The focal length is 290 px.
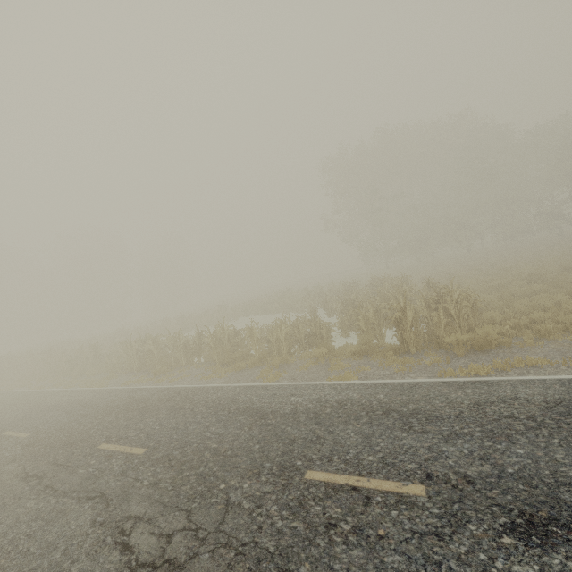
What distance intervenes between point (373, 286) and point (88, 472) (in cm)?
1747

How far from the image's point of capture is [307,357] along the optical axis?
11.2 m

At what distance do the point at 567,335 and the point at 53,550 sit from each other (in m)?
12.1

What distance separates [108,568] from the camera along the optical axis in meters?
3.81

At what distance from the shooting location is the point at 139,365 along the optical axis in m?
15.5

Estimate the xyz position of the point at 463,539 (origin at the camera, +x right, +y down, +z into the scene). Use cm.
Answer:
(193, 276, 312)

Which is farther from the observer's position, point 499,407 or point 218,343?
point 218,343

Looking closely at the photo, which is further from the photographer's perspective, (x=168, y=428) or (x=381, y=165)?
(x=381, y=165)

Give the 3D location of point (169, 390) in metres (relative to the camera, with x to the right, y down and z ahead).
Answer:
(-4.40, 3.93, 10.78)

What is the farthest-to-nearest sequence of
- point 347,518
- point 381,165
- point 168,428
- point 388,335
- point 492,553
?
1. point 381,165
2. point 388,335
3. point 168,428
4. point 347,518
5. point 492,553

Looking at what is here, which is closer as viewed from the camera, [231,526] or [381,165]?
[231,526]

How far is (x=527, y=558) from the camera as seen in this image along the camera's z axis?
2812 mm

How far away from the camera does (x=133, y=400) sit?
10367mm

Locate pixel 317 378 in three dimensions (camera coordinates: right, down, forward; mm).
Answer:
(1007, 2936, 9078)

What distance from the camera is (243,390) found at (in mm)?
9062

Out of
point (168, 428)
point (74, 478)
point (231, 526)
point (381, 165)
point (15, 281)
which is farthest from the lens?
point (15, 281)

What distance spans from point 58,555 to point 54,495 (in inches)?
75.7

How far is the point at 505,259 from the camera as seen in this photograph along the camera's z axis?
77.7ft

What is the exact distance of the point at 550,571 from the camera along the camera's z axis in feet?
8.76

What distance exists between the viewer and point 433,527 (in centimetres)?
331
